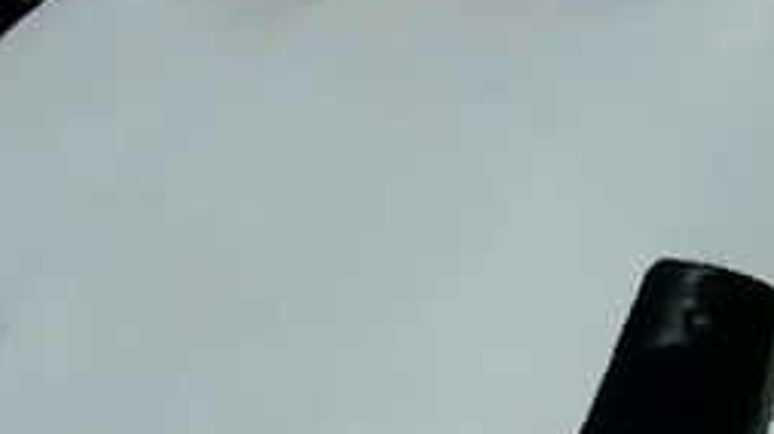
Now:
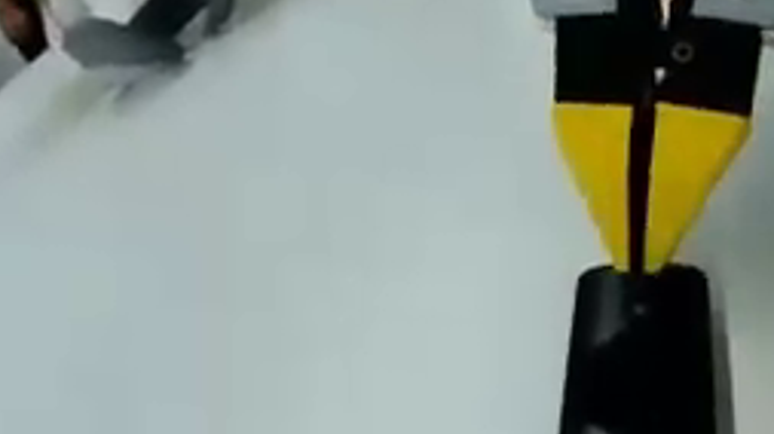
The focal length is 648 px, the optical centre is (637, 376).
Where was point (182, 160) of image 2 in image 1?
[686, 104]
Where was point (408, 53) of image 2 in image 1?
out of view
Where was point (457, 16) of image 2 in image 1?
out of view
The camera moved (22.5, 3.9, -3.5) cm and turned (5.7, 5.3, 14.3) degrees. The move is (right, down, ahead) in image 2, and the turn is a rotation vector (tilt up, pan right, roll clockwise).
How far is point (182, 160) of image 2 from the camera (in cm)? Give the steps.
Match in image 1: (686, 104)
Lens distortion: too large to triangulate
Depth by eye ≈ 27.7 cm
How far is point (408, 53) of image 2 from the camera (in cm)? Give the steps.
Match in image 1: out of view, so can't triangulate
Depth by eye ≈ 31.8 cm
